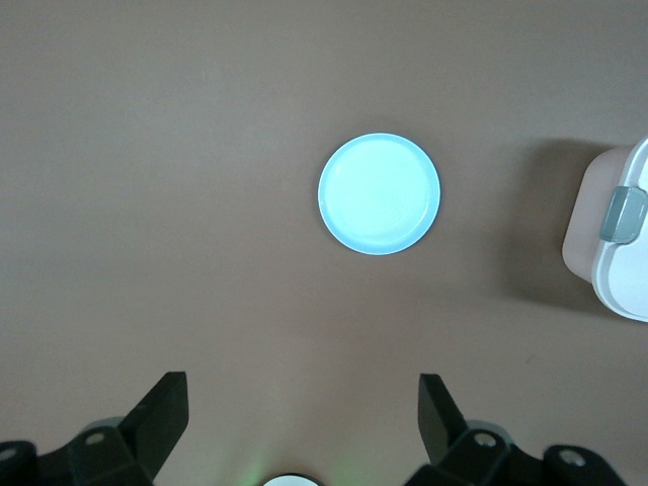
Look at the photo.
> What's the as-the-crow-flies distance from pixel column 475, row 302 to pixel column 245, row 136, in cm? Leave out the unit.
45.4
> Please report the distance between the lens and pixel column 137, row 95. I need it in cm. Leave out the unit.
61.9
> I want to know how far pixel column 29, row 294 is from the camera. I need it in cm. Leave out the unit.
69.7
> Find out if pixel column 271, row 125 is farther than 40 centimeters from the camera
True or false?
True.
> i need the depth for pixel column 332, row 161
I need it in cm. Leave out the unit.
59.9
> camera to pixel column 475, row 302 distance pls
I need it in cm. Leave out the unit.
63.5
